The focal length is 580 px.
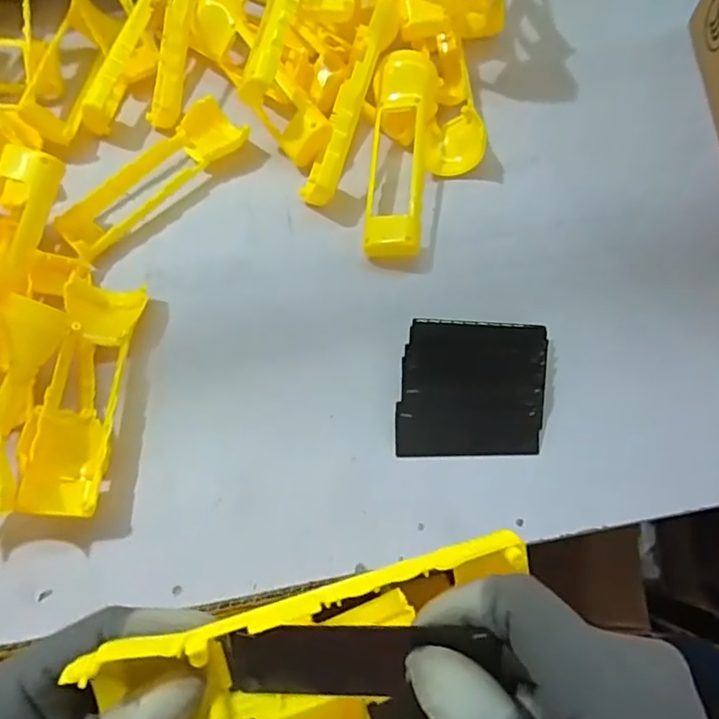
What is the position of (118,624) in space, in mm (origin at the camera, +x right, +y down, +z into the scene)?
(-88, 96, 213)

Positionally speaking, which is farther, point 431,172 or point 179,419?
point 431,172

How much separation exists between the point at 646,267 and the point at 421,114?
8.05 inches

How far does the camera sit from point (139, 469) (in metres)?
0.383

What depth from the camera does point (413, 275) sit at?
43.2cm

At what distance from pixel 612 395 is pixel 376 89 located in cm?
29.1

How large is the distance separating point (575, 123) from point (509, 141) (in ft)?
0.197

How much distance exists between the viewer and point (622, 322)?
415 mm

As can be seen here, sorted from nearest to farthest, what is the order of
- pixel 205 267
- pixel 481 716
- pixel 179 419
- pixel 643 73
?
pixel 481 716 < pixel 179 419 < pixel 205 267 < pixel 643 73

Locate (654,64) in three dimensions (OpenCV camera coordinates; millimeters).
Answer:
(255, -255, 504)

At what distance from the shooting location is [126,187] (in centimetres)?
46.3

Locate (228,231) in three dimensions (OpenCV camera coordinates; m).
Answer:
(-0.102, -0.100, 0.457)

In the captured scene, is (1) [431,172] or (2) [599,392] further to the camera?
(1) [431,172]

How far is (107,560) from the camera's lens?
36.2 centimetres

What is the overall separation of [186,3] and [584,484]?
1.546ft

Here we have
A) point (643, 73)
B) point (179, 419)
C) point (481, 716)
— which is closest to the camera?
point (481, 716)

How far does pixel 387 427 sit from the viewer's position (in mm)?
382

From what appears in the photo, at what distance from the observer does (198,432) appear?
392mm

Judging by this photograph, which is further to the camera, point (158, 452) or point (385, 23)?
point (385, 23)

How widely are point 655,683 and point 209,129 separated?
46.7 centimetres

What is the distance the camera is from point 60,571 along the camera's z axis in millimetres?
360

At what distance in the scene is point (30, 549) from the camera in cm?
36.6

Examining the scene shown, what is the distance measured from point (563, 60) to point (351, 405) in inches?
14.76
